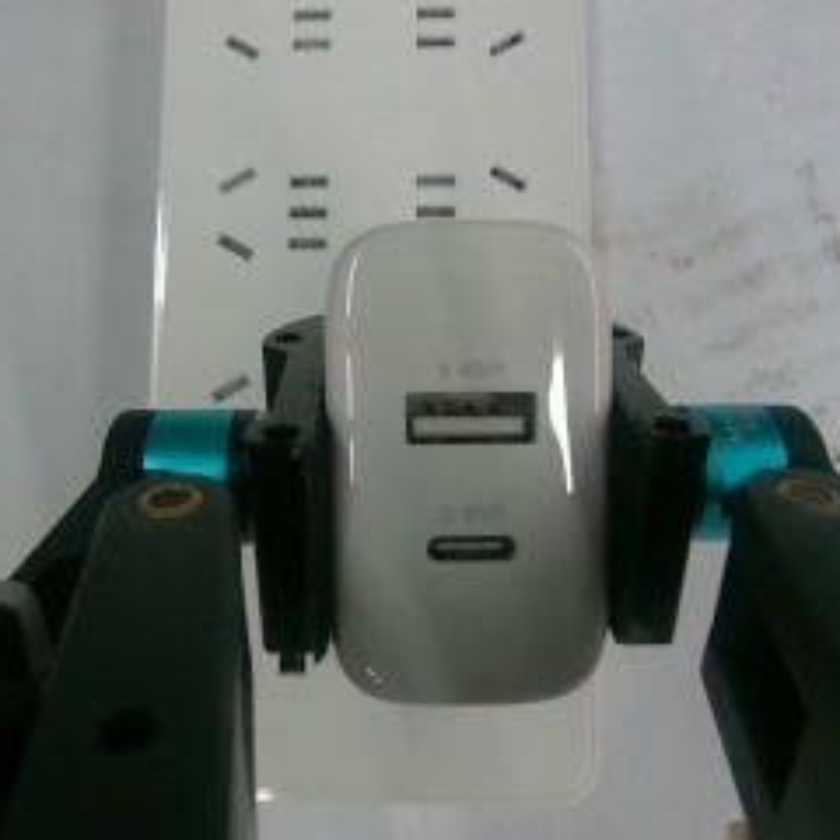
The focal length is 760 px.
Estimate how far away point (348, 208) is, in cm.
15.1
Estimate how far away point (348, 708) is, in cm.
14.1
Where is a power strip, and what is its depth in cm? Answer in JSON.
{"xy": [365, 113], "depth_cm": 15.3}
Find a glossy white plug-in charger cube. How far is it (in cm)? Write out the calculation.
Location: (470, 323)
Edge pixels: (467, 222), (467, 701)
Size in the image = 701 - 222 = 479 px
True size ~ 5.9 cm
Distance = focal length * true size / size in the image = 760 * 5.9 / 479 = 9.4 cm
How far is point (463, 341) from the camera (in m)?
0.092
